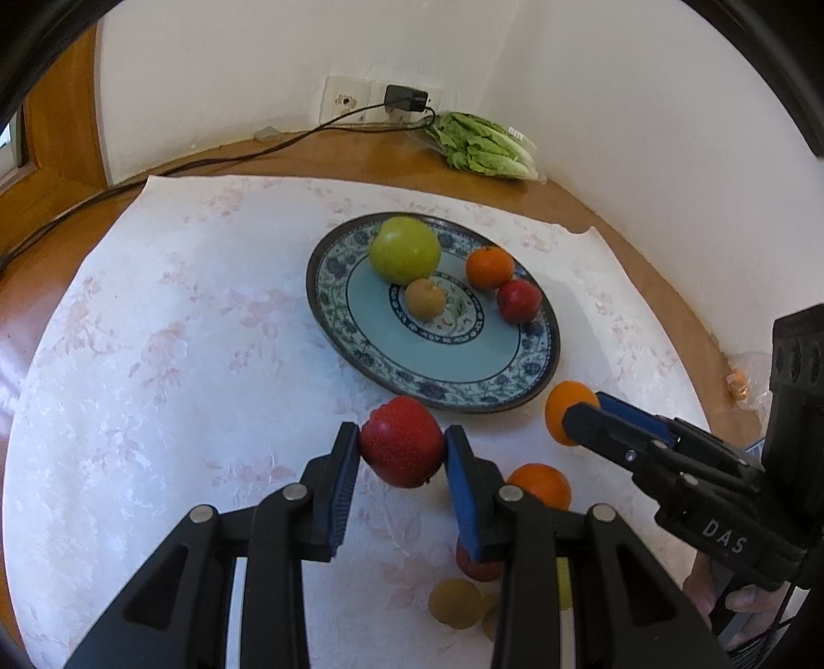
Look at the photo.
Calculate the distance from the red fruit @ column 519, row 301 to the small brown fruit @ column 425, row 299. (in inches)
2.6 in.
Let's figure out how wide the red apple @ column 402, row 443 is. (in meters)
0.029 m.
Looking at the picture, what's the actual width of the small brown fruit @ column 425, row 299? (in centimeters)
2.6 cm.
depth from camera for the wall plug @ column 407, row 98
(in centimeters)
38.6 cm.
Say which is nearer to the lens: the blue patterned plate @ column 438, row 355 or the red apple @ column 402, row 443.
The red apple.
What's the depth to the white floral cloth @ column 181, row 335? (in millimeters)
149 mm.
